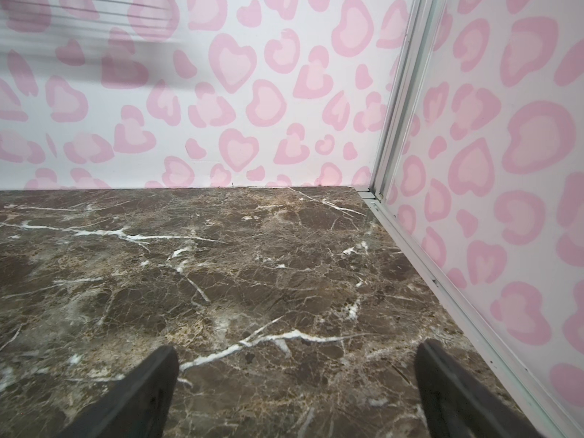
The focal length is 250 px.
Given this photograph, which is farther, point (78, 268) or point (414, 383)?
point (78, 268)

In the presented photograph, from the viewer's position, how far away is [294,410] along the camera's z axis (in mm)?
183

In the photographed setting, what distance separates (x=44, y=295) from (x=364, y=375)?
1.043 ft

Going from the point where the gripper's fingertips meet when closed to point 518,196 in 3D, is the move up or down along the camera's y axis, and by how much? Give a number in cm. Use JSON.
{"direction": "up", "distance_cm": 7.5}

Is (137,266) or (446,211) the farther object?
(446,211)

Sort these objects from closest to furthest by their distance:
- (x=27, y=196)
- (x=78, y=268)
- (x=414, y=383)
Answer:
1. (x=414, y=383)
2. (x=78, y=268)
3. (x=27, y=196)

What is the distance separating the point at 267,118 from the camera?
0.456 meters

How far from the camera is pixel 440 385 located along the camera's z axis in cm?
7.6

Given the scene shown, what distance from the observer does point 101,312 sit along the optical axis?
0.236 meters

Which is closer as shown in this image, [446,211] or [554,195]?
[554,195]

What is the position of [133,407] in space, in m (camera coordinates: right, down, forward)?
(-0.047, 0.051, 0.072)

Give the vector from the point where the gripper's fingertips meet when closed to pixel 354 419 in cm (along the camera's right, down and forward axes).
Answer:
(4.6, 8.8, 8.7)

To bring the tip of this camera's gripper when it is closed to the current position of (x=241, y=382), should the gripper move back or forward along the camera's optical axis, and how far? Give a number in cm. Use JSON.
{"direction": "forward", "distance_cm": 10.1}

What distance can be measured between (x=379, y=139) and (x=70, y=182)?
599 millimetres

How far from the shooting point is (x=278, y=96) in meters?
0.443

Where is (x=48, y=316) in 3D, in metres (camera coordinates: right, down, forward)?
(-0.228, 0.085, 0.229)

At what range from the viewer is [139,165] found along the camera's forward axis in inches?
17.92

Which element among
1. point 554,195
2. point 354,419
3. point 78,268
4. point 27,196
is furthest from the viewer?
point 27,196

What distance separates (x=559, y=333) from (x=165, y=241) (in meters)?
0.446

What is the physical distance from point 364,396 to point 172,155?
454 mm

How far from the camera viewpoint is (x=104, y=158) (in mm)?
440

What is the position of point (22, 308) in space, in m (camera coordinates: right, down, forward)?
(-0.257, 0.080, 0.233)

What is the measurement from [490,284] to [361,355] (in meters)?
0.207

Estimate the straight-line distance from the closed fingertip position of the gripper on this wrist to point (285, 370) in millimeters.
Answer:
130

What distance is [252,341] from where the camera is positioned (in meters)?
0.224

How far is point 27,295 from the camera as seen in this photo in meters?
0.244

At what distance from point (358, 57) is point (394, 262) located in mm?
341
